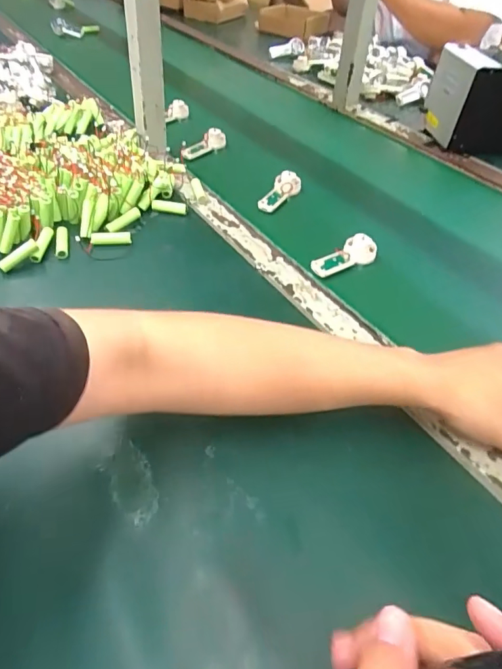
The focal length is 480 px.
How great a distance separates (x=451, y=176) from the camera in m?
0.831

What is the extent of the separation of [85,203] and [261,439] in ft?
1.218

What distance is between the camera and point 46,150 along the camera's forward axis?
66.1 cm

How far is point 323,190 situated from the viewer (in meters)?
0.784

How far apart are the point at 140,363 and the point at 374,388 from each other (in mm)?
187

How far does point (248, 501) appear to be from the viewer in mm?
400

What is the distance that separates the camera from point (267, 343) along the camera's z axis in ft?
1.307

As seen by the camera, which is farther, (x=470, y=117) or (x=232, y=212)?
(x=470, y=117)

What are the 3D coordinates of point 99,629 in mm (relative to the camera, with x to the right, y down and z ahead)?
(-102, 193, 345)

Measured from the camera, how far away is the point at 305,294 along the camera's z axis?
56.4cm

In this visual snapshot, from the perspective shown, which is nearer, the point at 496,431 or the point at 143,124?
the point at 496,431

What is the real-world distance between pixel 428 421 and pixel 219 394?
0.657 feet

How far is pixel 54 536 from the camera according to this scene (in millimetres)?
368

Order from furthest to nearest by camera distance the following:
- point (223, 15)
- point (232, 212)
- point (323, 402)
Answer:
point (223, 15) > point (232, 212) > point (323, 402)

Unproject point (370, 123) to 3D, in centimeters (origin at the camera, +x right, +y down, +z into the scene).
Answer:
(23.7, -42.2, 92.9)

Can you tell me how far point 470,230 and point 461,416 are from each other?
0.511m

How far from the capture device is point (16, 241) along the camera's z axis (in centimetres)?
57.6

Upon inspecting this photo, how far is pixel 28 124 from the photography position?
2.484 feet

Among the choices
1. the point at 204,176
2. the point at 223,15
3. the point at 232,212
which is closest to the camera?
the point at 232,212

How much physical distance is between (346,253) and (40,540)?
0.443m

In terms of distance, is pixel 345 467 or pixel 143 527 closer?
pixel 143 527

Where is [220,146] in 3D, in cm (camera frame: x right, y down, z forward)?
(-5.3, -32.7, 79.6)

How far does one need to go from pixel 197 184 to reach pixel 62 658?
22.58 inches
